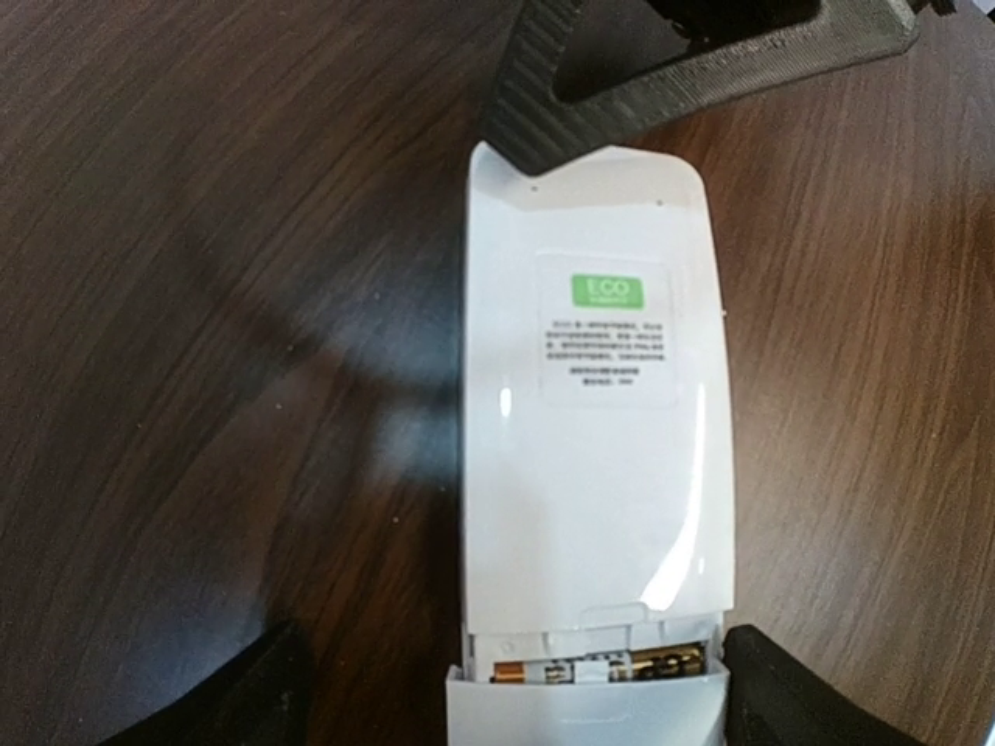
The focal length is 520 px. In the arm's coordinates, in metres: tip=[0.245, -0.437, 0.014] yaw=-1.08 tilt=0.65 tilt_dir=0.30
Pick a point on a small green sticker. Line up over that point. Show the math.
Small green sticker: at (596, 291)
Spot straight below the gripper: (516, 660)
Error right in the image: about 0.014 m
Error up in the image: about 0.072 m
Image right, in the arm's axes = (cos(yaw), sin(yaw)) = (cos(-1.08), sin(-1.08)) = (0.471, -0.882)
Image up, in the arm's axes = (-sin(yaw), cos(yaw)) = (0.882, 0.471)
Move = error right * image right + error up * image up = 0.014 * (0.471, -0.882) + 0.072 * (0.882, 0.471) = (0.070, 0.022) m
New position = tip + move = (0.245, -0.437) + (0.070, 0.022) = (0.315, -0.415) m
Distance to move = sqrt(0.070^2 + 0.022^2) = 0.073 m
Lined up before the move (within 0.02 m)? 0.073 >= 0.02, so no
